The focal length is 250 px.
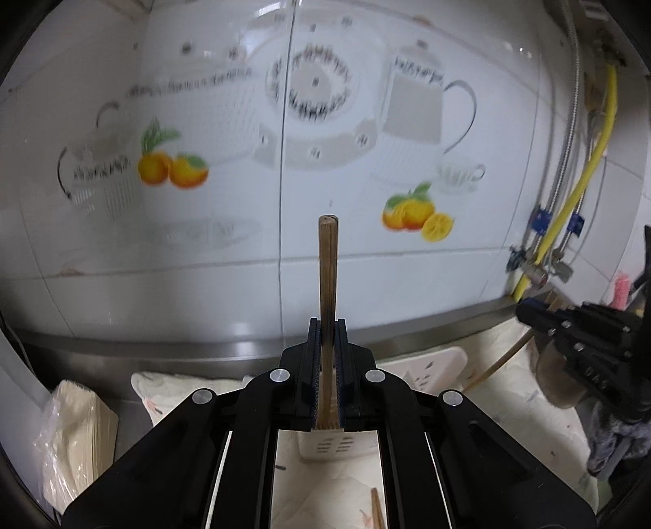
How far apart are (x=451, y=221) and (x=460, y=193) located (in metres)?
0.04

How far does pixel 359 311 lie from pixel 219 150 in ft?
0.77

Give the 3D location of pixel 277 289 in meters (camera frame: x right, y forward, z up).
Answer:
(-0.053, 0.257, -0.028)

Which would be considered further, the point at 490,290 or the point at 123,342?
the point at 490,290

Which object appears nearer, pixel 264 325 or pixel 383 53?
pixel 383 53

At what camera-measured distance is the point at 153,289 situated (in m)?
0.22

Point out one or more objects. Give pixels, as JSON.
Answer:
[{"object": "wooden chopstick", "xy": [328, 265]}]

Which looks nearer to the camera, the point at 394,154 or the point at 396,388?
the point at 396,388

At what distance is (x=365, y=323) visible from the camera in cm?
32.2

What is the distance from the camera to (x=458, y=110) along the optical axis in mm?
195

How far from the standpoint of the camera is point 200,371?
251 millimetres

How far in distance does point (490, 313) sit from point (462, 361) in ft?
0.60

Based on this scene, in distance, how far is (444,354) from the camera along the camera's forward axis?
0.25 m

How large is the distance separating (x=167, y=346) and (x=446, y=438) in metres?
0.31

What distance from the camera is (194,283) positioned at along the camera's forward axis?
22.7 cm

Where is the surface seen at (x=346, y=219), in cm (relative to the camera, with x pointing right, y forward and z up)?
(1.7, 23.4, 4.1)

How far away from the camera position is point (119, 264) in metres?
0.19

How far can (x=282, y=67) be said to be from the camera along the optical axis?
147 millimetres
